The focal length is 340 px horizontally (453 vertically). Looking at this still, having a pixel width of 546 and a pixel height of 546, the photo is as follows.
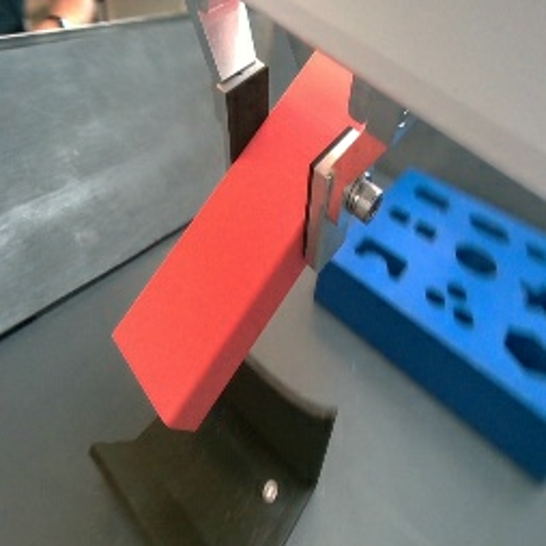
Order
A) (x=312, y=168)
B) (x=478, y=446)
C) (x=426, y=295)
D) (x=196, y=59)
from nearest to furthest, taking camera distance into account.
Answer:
(x=312, y=168) → (x=478, y=446) → (x=426, y=295) → (x=196, y=59)

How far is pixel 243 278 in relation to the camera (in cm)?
13.0

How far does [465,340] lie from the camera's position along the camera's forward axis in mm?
289

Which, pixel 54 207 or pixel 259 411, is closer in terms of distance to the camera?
pixel 259 411

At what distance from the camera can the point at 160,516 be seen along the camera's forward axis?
20.6 centimetres

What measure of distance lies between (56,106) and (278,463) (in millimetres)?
361

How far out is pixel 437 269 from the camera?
0.346m

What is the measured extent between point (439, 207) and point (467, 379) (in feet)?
0.724

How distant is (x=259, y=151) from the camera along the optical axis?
5.63 inches

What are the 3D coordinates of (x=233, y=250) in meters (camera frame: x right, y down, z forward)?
(-0.016, -0.007, 0.133)

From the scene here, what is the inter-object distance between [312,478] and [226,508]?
0.063 m

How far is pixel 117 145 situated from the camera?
393 mm

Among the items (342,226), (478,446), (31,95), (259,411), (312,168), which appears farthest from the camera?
(31,95)

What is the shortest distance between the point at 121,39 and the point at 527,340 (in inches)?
20.30

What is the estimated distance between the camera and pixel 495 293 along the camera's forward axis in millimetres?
332

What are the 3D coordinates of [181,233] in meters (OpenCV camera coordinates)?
(-0.117, -0.038, 0.428)

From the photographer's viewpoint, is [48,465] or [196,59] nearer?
[48,465]

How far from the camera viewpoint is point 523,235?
15.89 inches

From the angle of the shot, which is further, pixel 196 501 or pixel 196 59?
pixel 196 59

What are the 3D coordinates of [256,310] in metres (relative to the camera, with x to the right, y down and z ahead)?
(-0.006, 0.011, 0.134)

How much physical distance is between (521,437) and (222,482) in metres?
0.236

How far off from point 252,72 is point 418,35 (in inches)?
3.32

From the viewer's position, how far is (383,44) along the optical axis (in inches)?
2.74
